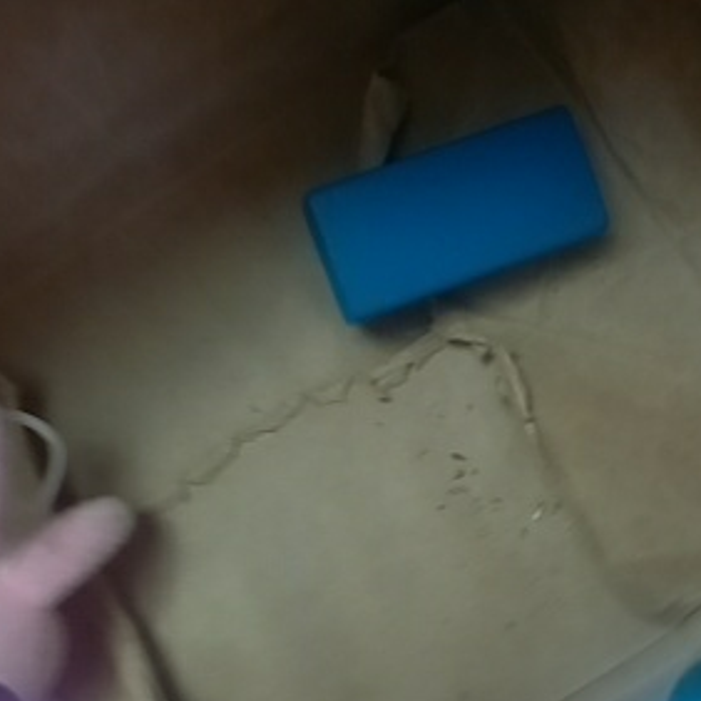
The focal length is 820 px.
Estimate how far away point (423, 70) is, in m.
0.196
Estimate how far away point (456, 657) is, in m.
0.199
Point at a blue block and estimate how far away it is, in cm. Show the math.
Position in the image: (411, 229)
Endpoints: (325, 261), (590, 169)
Span in pixels = √((590 − 325)² + (261 − 169)²) = 281 px
True span ≈ 6.4 cm
Distance from the camera = focal length × true span ÷ span in pixels = 820 × 6.4 ÷ 281 = 18.7 cm
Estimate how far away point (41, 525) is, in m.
0.177
